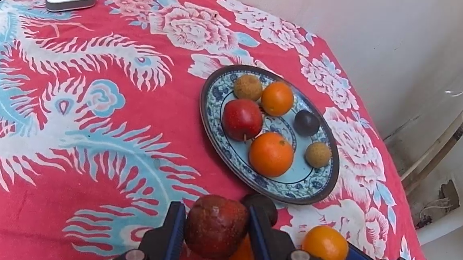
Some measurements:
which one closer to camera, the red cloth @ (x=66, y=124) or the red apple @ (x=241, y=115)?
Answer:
red cloth
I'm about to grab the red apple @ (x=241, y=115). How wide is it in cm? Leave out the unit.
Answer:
3.1
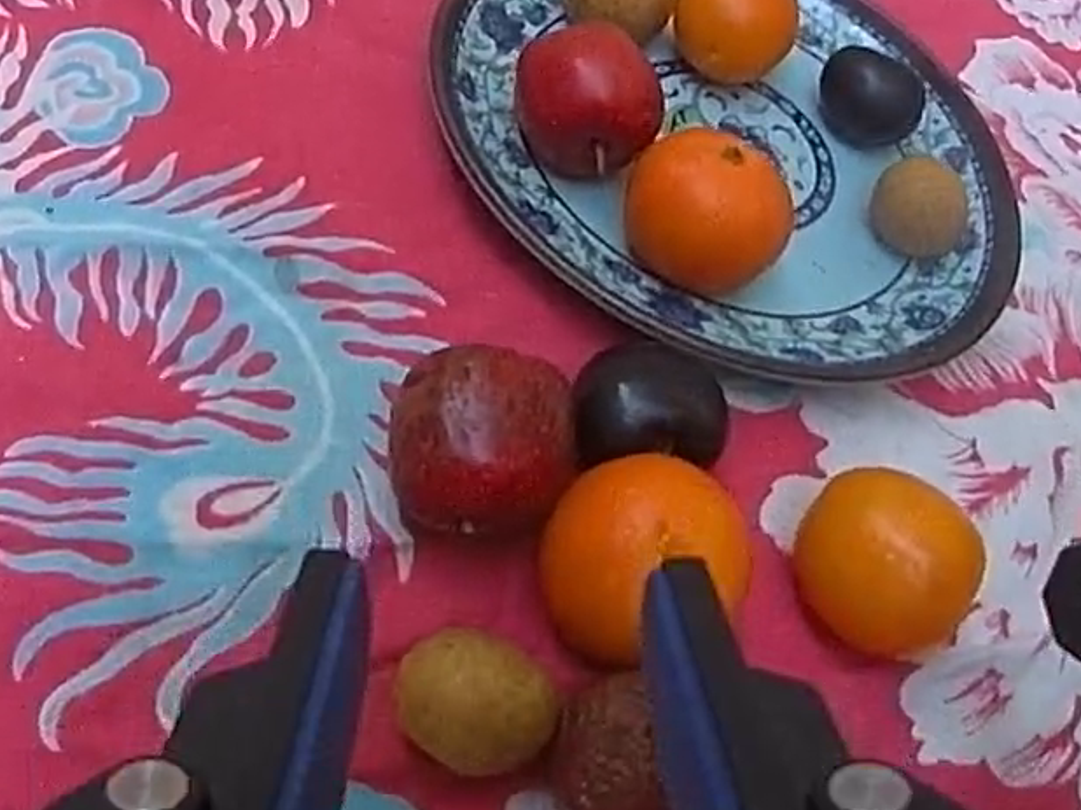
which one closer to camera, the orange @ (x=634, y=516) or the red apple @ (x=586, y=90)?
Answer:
orange
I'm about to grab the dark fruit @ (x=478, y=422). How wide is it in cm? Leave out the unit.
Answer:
2.9
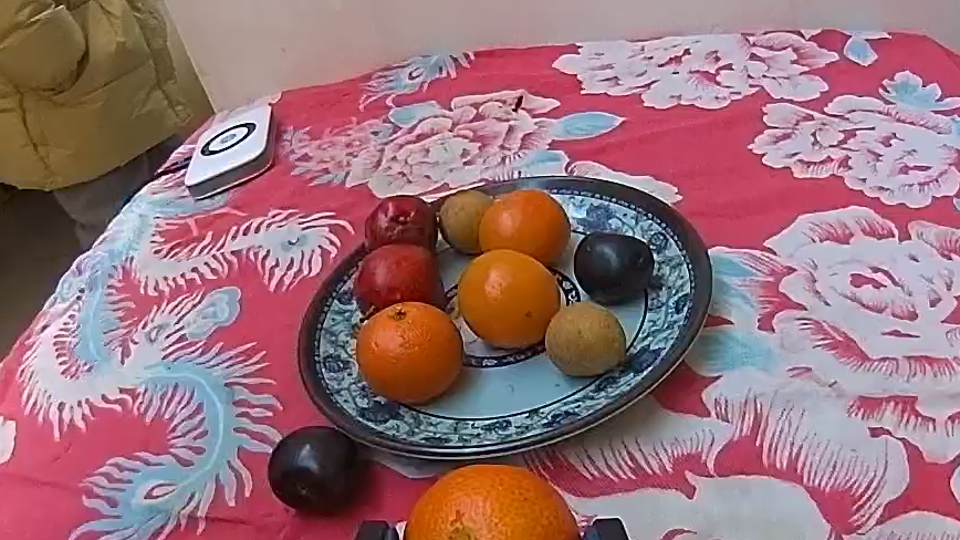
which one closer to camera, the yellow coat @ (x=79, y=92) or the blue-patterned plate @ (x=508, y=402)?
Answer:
blue-patterned plate
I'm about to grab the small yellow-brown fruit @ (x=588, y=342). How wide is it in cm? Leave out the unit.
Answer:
2.3
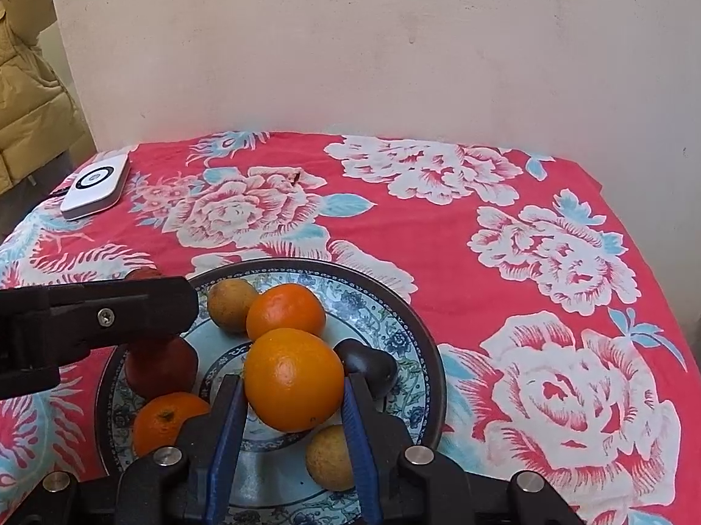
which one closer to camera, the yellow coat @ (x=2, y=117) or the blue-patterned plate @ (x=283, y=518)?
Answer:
blue-patterned plate
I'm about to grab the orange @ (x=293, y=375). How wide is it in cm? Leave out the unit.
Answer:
3.0
